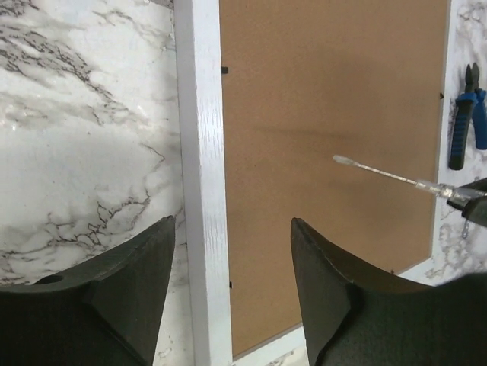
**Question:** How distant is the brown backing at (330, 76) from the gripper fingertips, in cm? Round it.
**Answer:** Estimated at 17 centimeters.

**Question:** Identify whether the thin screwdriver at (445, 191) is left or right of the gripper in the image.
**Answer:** From what I can see, right.

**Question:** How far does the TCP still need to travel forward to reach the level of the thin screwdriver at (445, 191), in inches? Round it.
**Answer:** Roughly 1 inch.

